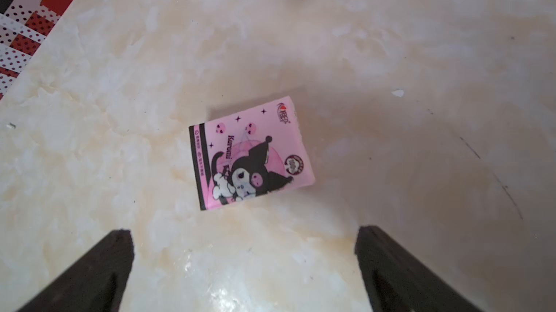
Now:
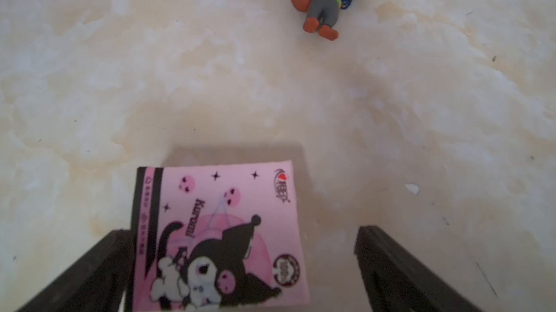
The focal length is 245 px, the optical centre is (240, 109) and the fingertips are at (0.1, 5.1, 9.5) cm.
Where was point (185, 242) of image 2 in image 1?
[226, 162]
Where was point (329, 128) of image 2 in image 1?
[321, 66]
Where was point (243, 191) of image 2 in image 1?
[257, 123]
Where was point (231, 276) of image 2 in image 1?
[259, 175]
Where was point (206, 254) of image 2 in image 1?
[241, 166]
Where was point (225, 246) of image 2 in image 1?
[252, 159]
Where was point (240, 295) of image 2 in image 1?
[267, 186]
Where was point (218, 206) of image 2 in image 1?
[242, 136]
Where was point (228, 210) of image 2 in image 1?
[249, 137]
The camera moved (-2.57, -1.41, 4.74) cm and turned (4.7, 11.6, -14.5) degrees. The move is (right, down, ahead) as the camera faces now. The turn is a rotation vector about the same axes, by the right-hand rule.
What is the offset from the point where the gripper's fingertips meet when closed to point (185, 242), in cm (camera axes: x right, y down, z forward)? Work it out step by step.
Match in image 1: (226, 162)
Lens distortion: small
Corrected for the turn = (226, 162) rotated by (-4.7, -11.6, 14.5) degrees = (158, 174)
Shift in y = 174 − 242 = -68 px
Pixels from centre = 174 − 109 = 65 px
Depth = (focal length × move down − pixels from centre × move ahead) ÷ shift = (245 × (-1.41) − 65 × 4.74) ÷ (-68) = (-345.45 − 308.1) ÷ (-68) = -653.55 ÷ (-68) = 9.6 cm
Right of the camera ≈ -2.2 cm
Down from the camera ≈ 4.9 cm
Offset = (right, down, depth) − fingertips = (-2.2, 4.9, 9.6) − (0.1, 5.1, 9.5) = (-2.3, -0.2, 0.1) cm
Between the fingers? maybe
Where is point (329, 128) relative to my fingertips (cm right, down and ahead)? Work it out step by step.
Match in image 1: (321, 66)
Lens distortion: small
Corrected for the turn = (321, 66) rotated by (-4.7, -11.6, 14.5) degrees = (274, 102)
Shift in x = 274 − 329 = -55 px
Pixels from centre = 274 − 240 = 34 px
Depth = (focal length × move right − pixels from centre × move ahead) ÷ shift = (245 × (-2.57) − 34 × 4.74) ÷ (-55) = (-629.65 − 161.16) ÷ (-55) = -790.81 ÷ (-55) = 14.4 cm
Right of the camera = (x − centre x) × depth ÷ focal length = (329 − 240) × 14.4 ÷ 245 = 5.2 cm
Down from the camera = (y − centre y) × depth ÷ focal length = (128 − 109) × 14.4 ÷ 245 = 1.1 cm
Offset = (right, down, depth) − fingertips = (5.2, 1.1, 14.4) − (0.1, 5.1, 9.5) = (5.1, -4.0, 4.9) cm
Between the fingers? no
